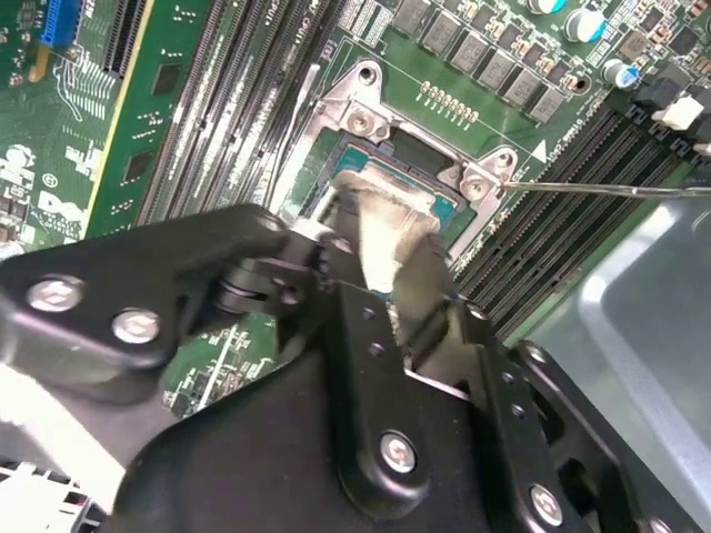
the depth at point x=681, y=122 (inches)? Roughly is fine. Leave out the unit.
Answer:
5
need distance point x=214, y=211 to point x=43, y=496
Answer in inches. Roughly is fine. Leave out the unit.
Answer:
9
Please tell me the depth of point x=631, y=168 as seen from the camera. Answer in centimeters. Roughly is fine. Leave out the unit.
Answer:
15
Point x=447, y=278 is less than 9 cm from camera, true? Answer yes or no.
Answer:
No
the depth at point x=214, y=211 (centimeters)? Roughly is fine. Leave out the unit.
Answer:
10
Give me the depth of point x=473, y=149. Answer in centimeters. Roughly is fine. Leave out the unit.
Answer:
15
